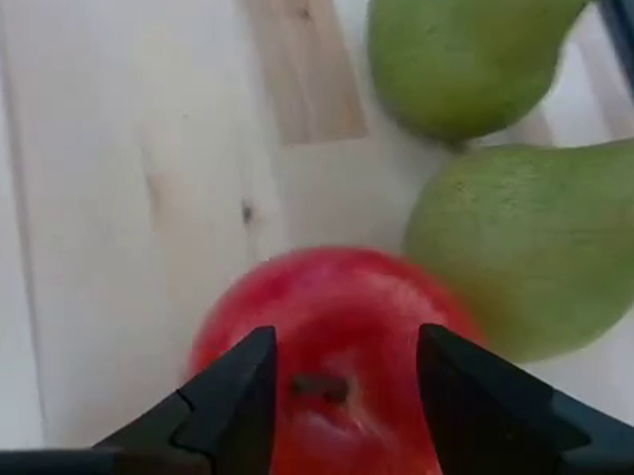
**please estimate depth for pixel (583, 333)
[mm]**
157 mm

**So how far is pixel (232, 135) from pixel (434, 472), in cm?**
14.0 cm

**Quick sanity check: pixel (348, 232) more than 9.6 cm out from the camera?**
yes

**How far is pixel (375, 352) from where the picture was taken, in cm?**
11.8 cm

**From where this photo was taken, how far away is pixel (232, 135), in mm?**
200 mm

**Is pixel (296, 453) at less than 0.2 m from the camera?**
yes

